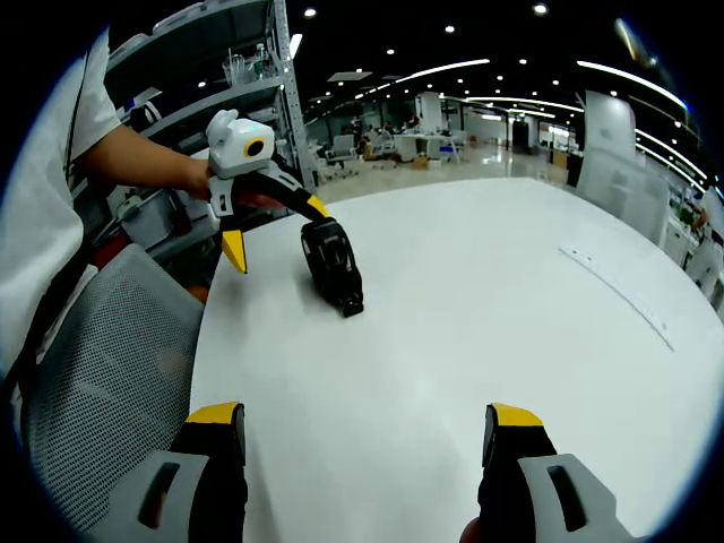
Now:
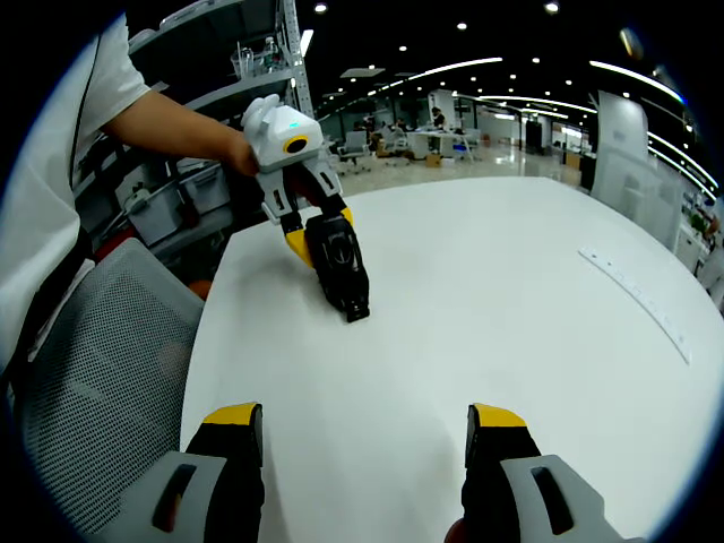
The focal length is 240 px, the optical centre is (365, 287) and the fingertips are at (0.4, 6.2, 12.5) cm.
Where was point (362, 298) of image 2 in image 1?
[357, 295]
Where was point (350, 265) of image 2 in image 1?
[344, 265]
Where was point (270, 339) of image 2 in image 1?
[271, 337]
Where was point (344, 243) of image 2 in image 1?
[338, 246]
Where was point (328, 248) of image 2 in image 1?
[324, 250]
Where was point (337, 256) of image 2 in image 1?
[333, 257]
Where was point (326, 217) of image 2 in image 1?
[320, 223]
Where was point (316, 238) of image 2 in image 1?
[312, 241]
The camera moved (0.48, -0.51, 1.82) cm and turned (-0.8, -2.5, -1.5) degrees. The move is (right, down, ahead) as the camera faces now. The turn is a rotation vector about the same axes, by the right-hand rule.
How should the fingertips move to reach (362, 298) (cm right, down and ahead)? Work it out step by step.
In image 1: (357, 295)
Lens distortion: small
Without the rotation = (357, 295) rotated by (0.8, 2.5, 1.5) degrees = (367, 292)
Disparity in y = 292 - 298 = -6 px, too small to triangulate
Estimated depth: about 23.4 cm
Right of the camera = (x - centre x) * depth / focal length = (362 - 365) * 23.4 / 240 = -0.3 cm
Down from the camera = (y - centre y) * depth / focal length = (298 - 287) * 23.4 / 240 = 1.1 cm
From the fingertips = (right, down, depth) - fingertips = (-0.3, 1.1, 23.4) - (0.4, 6.2, 12.5) = (-0.7, -5.1, 10.9) cm
Between the fingers? no
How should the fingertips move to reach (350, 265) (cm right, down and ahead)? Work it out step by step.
In image 1: (344, 265)
Lens distortion: small
Without the rotation = (344, 265) rotated by (0.8, 2.5, 1.5) degrees = (355, 261)
Disparity in x = 355 - 350 = 5 px, too small to triangulate
Estimated depth: about 22.9 cm
Right of the camera = (x - centre x) * depth / focal length = (350 - 365) * 22.9 / 240 = -1.4 cm
Down from the camera = (y - centre y) * depth / focal length = (265 - 287) * 22.9 / 240 = -2.1 cm
From the fingertips = (right, down, depth) - fingertips = (-1.4, -2.1, 22.9) - (0.4, 6.2, 12.5) = (-1.8, -8.3, 10.4) cm
Between the fingers? no
